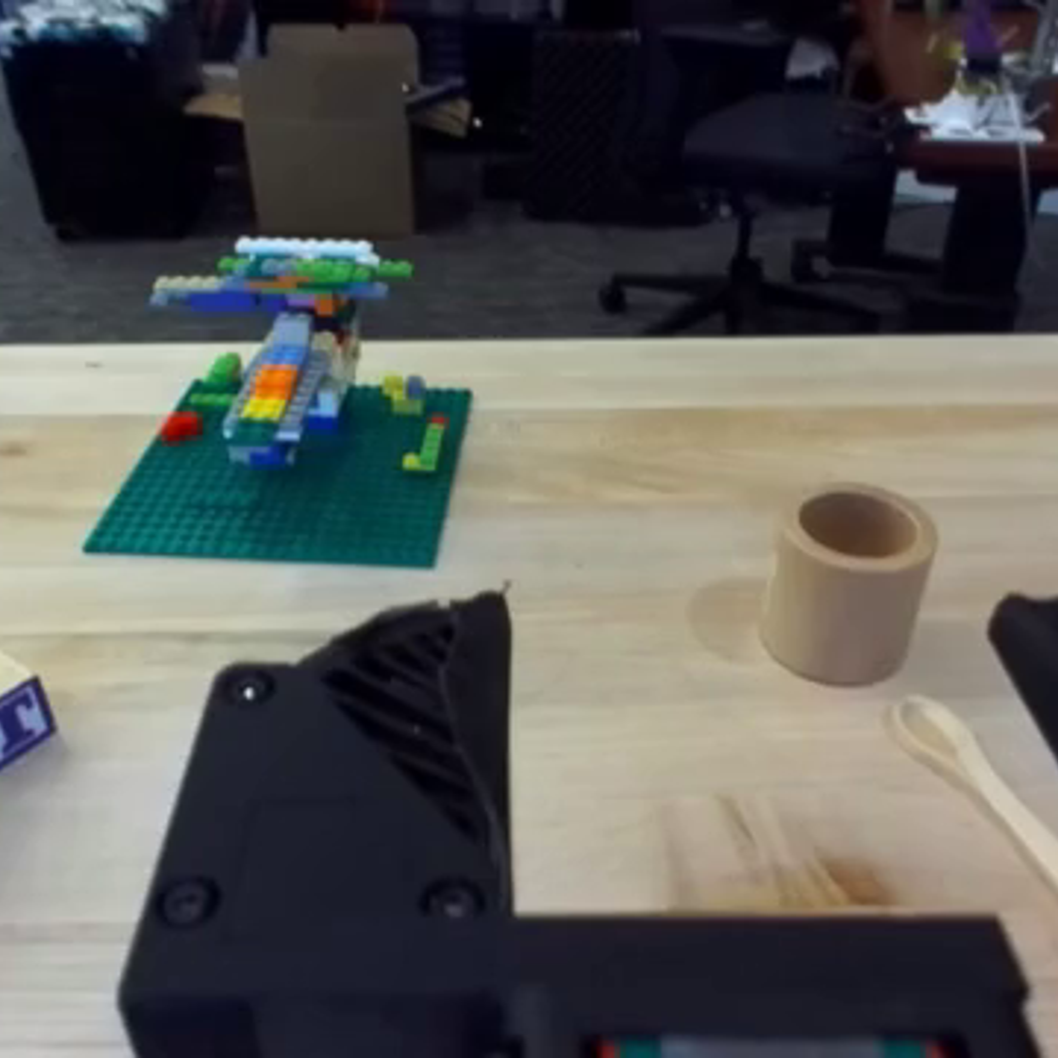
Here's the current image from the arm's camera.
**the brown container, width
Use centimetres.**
5.3 cm

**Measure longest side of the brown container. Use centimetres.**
8.0 cm

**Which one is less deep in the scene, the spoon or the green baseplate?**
the spoon

